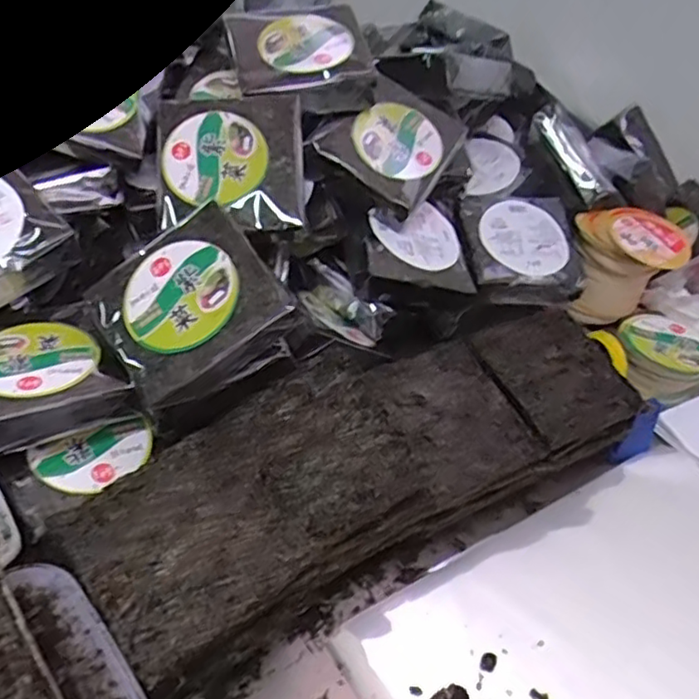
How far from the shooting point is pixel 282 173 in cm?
86.3

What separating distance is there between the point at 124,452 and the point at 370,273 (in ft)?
1.372

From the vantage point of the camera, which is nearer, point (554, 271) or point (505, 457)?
point (505, 457)

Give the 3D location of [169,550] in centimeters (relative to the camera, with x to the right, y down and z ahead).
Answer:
(-16.7, 18.7, 59.6)

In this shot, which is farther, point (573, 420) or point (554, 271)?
point (554, 271)

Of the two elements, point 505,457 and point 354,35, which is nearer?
point 505,457

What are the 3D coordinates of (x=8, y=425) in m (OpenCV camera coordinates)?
(-0.369, 0.082, 0.696)

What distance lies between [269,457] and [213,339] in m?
0.147

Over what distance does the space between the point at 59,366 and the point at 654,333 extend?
91.2 cm

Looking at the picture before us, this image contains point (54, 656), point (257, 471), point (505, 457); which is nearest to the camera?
point (54, 656)

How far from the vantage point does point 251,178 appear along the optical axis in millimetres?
861

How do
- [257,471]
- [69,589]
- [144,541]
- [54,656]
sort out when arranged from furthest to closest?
[257,471] > [144,541] > [69,589] > [54,656]

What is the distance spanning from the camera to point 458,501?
29.15 inches

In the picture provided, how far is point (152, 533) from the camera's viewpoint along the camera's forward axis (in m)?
0.610

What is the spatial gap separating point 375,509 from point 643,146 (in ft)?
3.240

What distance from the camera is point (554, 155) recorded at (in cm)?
124.1

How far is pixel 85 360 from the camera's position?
0.759 metres

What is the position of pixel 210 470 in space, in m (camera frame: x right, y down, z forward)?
(-0.143, 0.124, 0.660)

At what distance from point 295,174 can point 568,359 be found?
0.462 metres

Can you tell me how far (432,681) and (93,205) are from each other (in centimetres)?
75.2

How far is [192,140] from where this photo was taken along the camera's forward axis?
877mm

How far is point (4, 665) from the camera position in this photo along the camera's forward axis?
334mm

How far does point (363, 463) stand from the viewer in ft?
2.270
